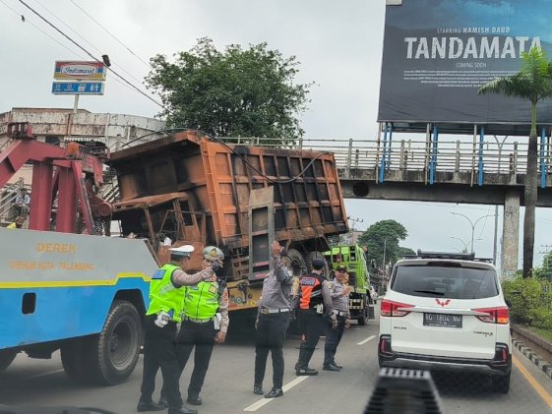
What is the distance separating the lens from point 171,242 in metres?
10.6

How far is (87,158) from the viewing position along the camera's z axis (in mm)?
7948

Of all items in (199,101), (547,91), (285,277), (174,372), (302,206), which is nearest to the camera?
(174,372)

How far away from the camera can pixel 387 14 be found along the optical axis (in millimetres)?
30491

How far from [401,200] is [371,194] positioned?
1.34 metres

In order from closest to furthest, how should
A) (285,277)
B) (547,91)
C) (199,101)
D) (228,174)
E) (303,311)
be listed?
(285,277), (303,311), (228,174), (547,91), (199,101)

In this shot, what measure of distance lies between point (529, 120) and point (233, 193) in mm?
20979

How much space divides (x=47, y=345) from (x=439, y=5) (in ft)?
93.3

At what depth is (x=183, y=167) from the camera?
36.7 ft

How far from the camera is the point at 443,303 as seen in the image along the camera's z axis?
7242mm

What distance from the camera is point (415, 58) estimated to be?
29416mm

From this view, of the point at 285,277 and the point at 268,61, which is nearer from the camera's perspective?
the point at 285,277

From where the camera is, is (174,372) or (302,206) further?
(302,206)

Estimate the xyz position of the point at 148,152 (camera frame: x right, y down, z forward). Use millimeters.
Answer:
(-2377, -1006, 11432)

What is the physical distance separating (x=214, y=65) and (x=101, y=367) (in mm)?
26591

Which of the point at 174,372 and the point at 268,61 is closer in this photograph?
the point at 174,372

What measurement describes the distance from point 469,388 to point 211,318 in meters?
3.77

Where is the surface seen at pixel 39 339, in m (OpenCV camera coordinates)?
(-2.15, 1.21, 5.61)

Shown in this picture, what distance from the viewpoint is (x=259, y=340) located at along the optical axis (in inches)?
283

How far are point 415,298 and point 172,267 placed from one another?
304 centimetres

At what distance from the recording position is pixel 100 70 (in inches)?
1370

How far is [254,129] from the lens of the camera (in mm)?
31076

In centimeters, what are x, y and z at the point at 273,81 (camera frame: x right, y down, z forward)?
(-16, -662, 3228)
